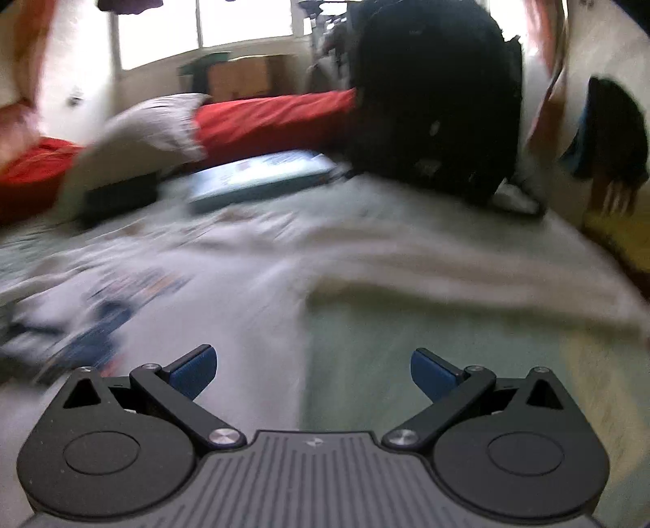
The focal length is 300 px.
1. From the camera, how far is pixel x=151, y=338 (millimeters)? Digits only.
242
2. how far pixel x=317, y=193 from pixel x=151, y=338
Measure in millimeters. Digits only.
354
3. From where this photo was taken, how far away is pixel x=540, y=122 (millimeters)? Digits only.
1260
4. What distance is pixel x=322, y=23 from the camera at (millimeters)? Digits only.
1446
